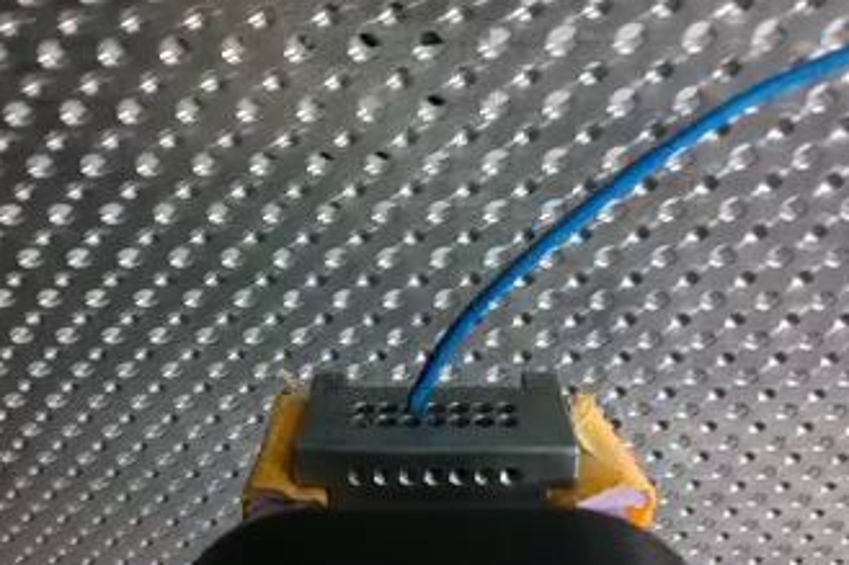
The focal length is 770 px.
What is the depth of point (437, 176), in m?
0.268
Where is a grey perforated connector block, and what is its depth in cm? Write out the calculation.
Location: (481, 452)
Edge pixels: (295, 439), (574, 439)
Size in pixels = 574 - 295 = 279 px
True size ~ 4.0 cm
Depth = focal length * true size / size in pixels = 770 * 4.0 / 279 = 11.0 cm
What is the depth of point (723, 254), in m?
0.281
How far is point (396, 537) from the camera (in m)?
0.083
